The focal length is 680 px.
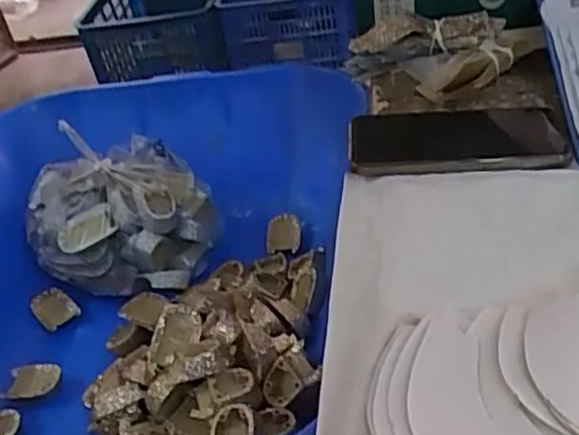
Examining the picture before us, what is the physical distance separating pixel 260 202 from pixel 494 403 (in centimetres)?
64.4

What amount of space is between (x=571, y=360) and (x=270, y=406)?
1.158ft

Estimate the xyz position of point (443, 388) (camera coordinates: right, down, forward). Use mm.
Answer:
(72, 80, 315)

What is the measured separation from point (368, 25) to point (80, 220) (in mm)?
380

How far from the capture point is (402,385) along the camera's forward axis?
0.326 metres

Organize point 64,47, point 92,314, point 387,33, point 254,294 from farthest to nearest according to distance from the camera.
point 64,47
point 92,314
point 254,294
point 387,33

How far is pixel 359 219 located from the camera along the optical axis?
0.484m

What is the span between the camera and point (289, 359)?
23.95 inches

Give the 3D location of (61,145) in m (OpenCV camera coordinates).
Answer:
(-0.281, -0.089, 0.859)

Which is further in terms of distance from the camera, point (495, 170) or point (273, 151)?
point (273, 151)

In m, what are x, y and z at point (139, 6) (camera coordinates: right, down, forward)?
(-0.507, -0.716, 2.342)

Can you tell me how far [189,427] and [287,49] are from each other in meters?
1.526

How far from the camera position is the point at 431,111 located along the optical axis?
57.7cm

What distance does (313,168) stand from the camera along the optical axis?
2.905ft

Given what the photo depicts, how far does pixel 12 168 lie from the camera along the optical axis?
33.91 inches

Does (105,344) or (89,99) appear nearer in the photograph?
(105,344)

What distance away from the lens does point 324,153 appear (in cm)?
87.3

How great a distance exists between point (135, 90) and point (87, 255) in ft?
0.961

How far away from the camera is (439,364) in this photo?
0.328 metres

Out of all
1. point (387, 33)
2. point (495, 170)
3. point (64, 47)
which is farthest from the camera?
point (64, 47)

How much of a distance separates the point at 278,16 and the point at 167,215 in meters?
1.369

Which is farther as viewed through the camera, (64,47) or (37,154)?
(64,47)

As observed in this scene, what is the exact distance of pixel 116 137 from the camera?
875 millimetres
